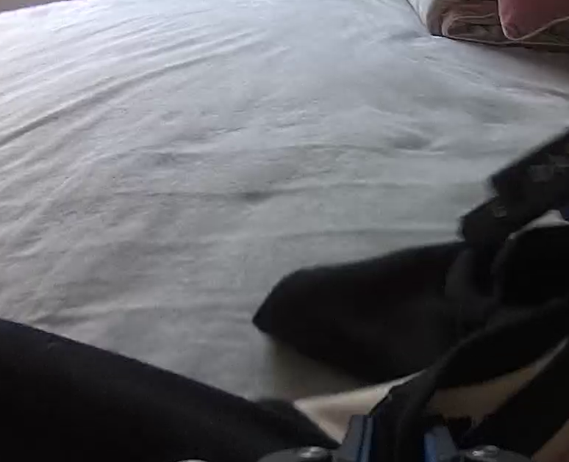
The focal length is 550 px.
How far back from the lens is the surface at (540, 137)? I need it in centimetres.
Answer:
About 44.6 centimetres
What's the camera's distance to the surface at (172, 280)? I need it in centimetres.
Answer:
About 27.4 centimetres
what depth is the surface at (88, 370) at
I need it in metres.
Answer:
About 0.173 metres
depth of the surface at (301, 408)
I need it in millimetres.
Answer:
About 174 millimetres
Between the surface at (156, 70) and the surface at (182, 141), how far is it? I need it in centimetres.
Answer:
About 23.1 centimetres
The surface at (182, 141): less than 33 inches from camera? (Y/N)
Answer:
Y
